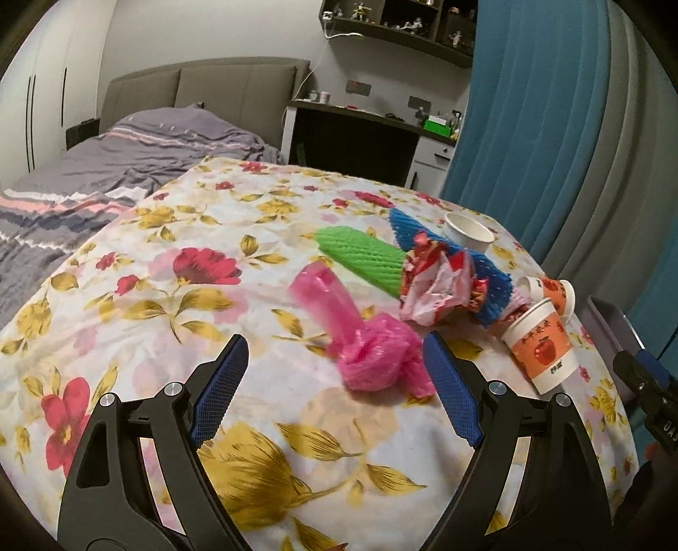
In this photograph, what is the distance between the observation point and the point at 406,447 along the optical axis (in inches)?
5.46

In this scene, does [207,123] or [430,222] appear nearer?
[430,222]

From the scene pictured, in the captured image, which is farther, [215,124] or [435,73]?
[435,73]

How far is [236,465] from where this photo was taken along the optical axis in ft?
0.362

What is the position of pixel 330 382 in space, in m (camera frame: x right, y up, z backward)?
(-0.003, -0.081, -0.174)

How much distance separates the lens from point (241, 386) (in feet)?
0.510

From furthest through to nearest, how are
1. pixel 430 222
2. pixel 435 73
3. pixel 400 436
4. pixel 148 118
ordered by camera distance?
1. pixel 435 73
2. pixel 148 118
3. pixel 430 222
4. pixel 400 436

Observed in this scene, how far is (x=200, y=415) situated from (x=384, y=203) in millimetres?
486

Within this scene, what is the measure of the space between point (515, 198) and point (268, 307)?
90.5 centimetres

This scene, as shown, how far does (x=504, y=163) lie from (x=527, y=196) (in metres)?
0.220

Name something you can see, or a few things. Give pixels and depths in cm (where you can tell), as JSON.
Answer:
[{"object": "blue foam net", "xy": [487, 271]}, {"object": "green foam net", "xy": [365, 259]}, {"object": "crumpled pink plastic bag", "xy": [373, 352], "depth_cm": 15.2}, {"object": "floral cloth", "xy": [178, 305], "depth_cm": 19.6}, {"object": "red-and-white wrapper", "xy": [437, 284], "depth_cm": 20.7}]

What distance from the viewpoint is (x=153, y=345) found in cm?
15.8

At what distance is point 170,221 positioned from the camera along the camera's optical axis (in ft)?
0.986

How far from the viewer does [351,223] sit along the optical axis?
0.388 metres

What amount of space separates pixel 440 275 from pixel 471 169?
1.118 metres

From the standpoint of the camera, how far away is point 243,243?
291 millimetres

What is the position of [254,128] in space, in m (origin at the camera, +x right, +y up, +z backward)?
(-0.504, 0.873, -1.373)

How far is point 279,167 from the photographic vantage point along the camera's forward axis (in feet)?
1.854
